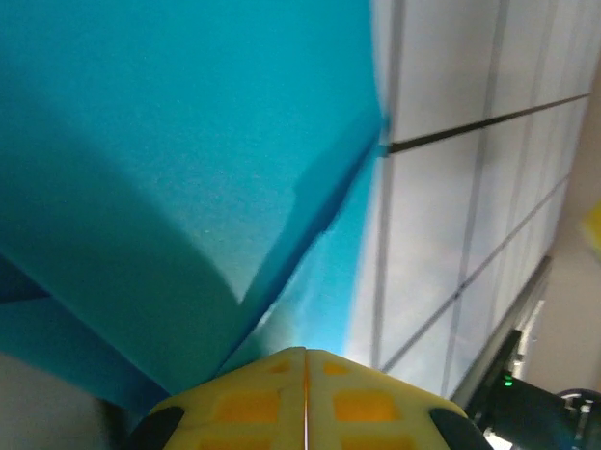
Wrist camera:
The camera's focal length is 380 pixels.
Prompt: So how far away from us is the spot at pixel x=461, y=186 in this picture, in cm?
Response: About 19.5 cm

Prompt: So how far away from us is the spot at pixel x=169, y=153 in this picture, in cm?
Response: About 6.5 cm

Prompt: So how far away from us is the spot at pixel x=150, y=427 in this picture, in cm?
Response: About 5.8 cm

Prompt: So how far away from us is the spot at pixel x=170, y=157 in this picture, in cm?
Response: About 6.5 cm

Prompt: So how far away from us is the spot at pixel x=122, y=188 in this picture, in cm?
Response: About 6.0 cm

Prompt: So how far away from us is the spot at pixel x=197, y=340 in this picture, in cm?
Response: About 7.5 cm

